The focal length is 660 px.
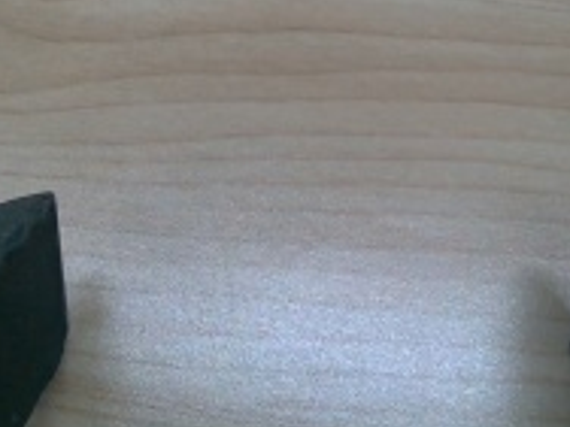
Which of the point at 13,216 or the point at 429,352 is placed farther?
the point at 429,352

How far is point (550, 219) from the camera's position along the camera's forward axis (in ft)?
0.376

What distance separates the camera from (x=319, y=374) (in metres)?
0.102

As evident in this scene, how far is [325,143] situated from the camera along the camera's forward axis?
0.120 meters

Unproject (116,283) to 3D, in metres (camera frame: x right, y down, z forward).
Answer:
(-0.027, 0.011, 0.107)

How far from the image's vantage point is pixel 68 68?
127 mm

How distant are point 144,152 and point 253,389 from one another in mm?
47

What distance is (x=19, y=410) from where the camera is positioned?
0.254ft

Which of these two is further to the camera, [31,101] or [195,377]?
[31,101]

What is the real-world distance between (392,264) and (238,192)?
0.029 m

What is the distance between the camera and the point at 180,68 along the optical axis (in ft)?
0.418

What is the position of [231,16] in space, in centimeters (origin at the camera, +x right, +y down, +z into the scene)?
(-1.1, -4.0, 13.4)

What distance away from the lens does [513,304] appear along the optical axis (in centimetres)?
10.8

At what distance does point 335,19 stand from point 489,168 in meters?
0.044

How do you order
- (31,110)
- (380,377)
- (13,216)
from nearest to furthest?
(13,216)
(380,377)
(31,110)

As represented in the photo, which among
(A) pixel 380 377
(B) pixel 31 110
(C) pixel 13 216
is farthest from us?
(B) pixel 31 110

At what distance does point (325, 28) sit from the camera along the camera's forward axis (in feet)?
0.435

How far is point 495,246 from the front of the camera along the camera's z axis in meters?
0.112

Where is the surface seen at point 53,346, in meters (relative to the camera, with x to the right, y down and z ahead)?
(-0.032, 0.018, 0.089)

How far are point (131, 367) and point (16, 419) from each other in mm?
26

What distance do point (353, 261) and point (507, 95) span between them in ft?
0.153

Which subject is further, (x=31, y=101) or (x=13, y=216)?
(x=31, y=101)

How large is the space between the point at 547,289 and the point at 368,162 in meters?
0.037
